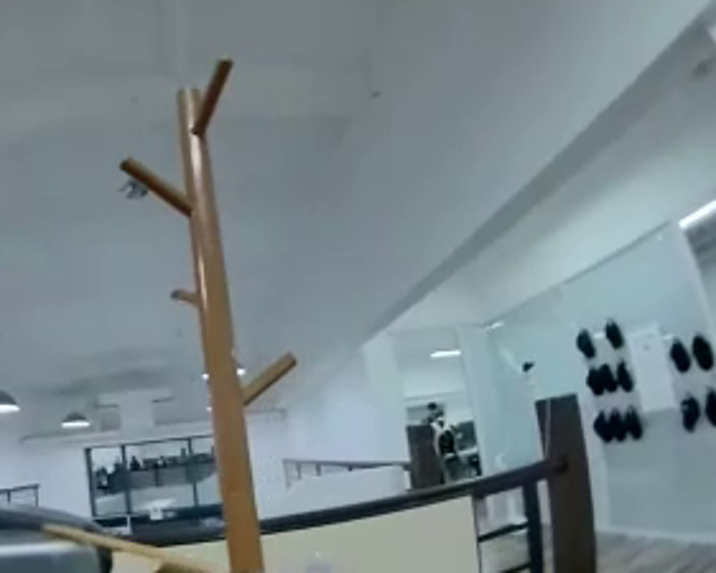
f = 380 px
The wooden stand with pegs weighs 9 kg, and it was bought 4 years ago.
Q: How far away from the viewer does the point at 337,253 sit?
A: About 3.82 meters from the camera.
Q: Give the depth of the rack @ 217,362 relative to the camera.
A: Roughly 0.34 meters from the viewpoint.
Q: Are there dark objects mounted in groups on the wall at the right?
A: Yes, several groups of dark objects are on the wall at the right.
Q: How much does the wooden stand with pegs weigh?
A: The wooden stand with pegs weighs 9 kg.
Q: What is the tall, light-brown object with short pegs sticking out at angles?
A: It looks like a wooden coat rack.
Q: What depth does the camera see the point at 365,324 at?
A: It's 3.41 meters away.
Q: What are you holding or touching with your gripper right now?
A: I can't see my gripper holding or touching anything in this view.
